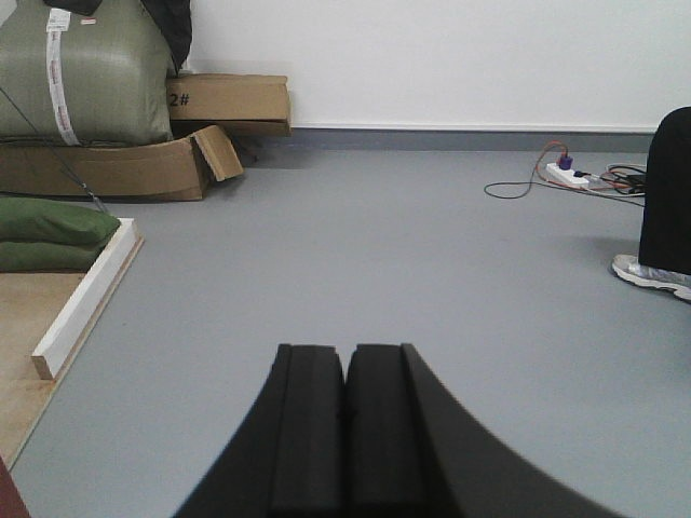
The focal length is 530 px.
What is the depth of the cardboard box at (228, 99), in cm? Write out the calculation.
True size ~ 25.5 cm
Opposite edges: (228, 75), (228, 133)
Size in pixels = 133 - 75 = 58 px
Depth = focal length * true size / size in pixels = 530 * 25.5 / 58 = 233.0 cm
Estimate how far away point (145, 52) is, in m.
1.986
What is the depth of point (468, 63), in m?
2.402
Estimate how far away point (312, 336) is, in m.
1.473
